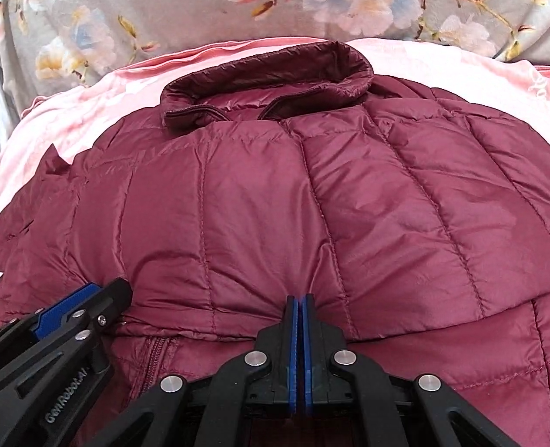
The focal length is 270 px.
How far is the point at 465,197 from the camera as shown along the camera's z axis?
0.382 feet

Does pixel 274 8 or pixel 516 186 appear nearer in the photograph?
pixel 516 186

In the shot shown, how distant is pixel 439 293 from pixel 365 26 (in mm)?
510

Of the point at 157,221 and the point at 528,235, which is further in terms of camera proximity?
the point at 157,221

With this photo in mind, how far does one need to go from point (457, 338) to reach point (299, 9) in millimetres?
516

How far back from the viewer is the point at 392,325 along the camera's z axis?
0.09 meters

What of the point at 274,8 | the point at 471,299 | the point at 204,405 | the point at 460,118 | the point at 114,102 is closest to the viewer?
the point at 204,405

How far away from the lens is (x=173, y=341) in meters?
0.12

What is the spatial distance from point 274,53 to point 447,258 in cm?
26.1

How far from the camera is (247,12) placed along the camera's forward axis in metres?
0.38

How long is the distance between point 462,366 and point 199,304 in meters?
0.12

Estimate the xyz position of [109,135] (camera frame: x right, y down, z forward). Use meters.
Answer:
(-0.220, -0.118, 0.295)

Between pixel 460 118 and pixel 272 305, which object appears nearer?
pixel 272 305

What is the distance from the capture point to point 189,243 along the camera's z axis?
14.0cm

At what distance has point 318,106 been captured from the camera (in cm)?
20.5

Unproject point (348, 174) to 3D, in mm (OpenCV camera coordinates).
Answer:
(41, -28, 147)

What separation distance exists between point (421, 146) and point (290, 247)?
0.336 feet

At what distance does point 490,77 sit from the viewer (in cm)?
29.2

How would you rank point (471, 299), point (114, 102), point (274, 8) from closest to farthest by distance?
1. point (471, 299)
2. point (274, 8)
3. point (114, 102)

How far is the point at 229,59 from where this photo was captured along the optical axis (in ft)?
1.41

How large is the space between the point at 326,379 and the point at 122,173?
202mm

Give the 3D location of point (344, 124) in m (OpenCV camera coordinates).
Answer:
(0.048, -0.071, 0.179)

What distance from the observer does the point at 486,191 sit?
112 mm
